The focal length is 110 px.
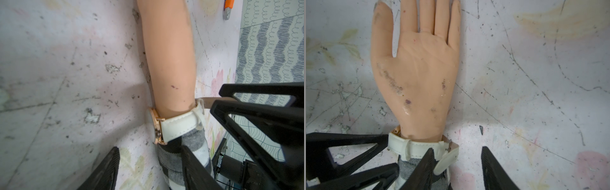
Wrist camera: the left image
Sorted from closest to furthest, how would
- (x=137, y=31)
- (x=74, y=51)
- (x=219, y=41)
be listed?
1. (x=74, y=51)
2. (x=137, y=31)
3. (x=219, y=41)

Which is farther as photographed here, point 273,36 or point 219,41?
point 273,36

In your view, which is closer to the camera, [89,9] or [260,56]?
[89,9]

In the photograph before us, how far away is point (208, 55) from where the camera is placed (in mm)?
217

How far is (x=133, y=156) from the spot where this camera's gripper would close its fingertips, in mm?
25

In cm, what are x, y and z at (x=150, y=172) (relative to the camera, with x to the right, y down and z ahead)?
(0.0, 9.3, 13.2)

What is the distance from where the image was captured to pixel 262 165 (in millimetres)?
84

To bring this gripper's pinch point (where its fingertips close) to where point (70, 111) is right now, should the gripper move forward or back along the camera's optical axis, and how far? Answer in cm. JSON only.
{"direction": "back", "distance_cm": 2.7}

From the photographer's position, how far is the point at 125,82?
0.307ft

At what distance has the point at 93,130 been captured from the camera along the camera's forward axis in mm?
80

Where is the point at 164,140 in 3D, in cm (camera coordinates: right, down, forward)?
(1.3, 3.9, 9.3)

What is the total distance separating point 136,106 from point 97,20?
71 mm

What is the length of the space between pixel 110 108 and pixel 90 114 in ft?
0.049

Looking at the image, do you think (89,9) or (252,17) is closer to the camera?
(89,9)

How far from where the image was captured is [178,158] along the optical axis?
9.9 centimetres

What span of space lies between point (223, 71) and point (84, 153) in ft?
1.214

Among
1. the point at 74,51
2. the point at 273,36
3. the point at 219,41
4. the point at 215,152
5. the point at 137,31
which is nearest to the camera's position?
the point at 74,51

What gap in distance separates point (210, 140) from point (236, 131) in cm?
25.1

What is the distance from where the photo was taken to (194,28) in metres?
0.168

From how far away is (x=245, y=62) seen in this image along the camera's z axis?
1.640 feet

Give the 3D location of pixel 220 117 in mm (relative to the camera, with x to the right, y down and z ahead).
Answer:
(68, 23, 103)

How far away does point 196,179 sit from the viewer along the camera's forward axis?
66 millimetres

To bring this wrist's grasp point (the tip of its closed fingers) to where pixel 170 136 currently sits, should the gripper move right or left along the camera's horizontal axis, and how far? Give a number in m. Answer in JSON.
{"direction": "right", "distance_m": 0.017}

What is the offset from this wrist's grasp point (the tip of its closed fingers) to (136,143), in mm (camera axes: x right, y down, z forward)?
(-14, -1, 16)

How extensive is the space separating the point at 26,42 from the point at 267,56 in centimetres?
69.6

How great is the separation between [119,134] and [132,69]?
2.20 inches

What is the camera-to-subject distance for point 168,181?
0.110m
